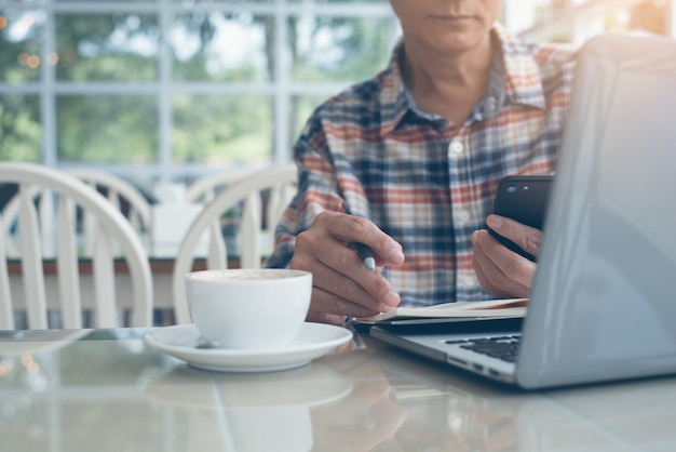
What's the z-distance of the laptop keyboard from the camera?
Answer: Roughly 1032 millimetres.
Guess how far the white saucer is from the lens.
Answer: 1002 millimetres or so.
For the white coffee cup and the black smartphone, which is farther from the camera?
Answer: The black smartphone is the more distant one.
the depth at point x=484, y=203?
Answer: Close to 1673 millimetres.
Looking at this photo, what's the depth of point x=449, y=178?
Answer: 1676 millimetres from the camera.
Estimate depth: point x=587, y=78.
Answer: Somewhere near 891 millimetres.
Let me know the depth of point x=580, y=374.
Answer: The depth is 941 millimetres.
